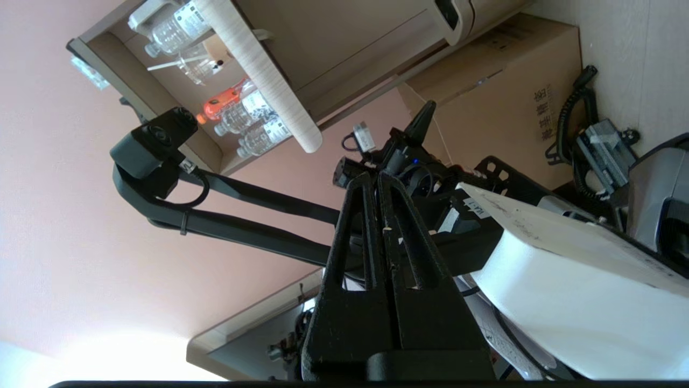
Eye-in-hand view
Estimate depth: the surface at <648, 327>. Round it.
about 13 inches
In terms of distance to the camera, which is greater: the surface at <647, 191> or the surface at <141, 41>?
the surface at <141, 41>
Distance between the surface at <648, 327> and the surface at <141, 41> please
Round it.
about 49 inches
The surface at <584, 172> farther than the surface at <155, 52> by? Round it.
about 10 inches
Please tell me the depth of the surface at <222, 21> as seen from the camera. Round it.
about 28 inches
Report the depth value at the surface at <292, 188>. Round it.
about 53 inches
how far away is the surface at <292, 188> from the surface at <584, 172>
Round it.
about 40 inches
